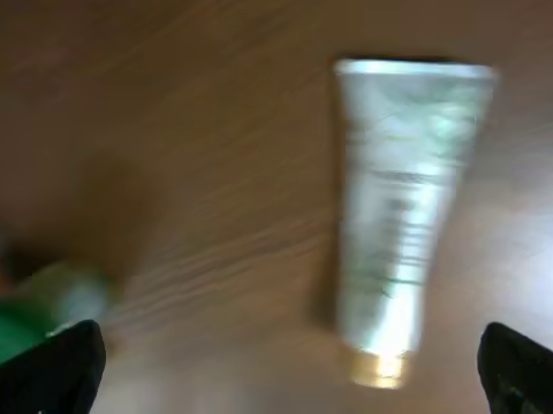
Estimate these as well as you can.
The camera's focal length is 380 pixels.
Which one is deeper in the image, the point at 320,238 or the point at 302,30?
=> the point at 320,238
Find out if the point at 32,98 is farther than 10 centimetres from the camera
=> yes
How far is the point at 283,336 from me, looking through this camera? Round it.
=> 31 centimetres
Give me the range from the camera to the point at 319,282. Round it.
=> 29 centimetres
What depth would a depth sensor at the camera report for the point at 342,257? Round it.
=> 28 centimetres
What's the depth of the point at 148,60 in this frame? Round it.
=> 25 centimetres
Distance between the point at 342,257 and the point at 302,30 please
Round it.
=> 16 centimetres
